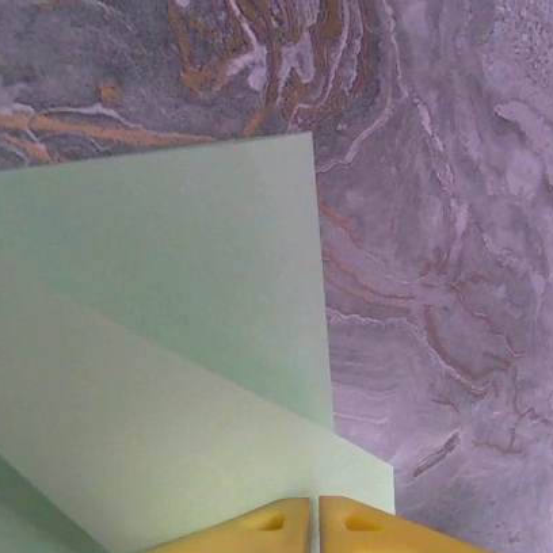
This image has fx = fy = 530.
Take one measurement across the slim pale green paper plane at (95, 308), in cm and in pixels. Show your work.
True span ≈ 5.3 cm
Endpoints: (77, 166), (128, 551)
Apparent span = sqrt((128 - 77)^2 + (551 - 166)^2) = 388 px
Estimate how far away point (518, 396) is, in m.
0.198
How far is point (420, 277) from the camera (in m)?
0.140
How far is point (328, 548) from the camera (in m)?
0.071
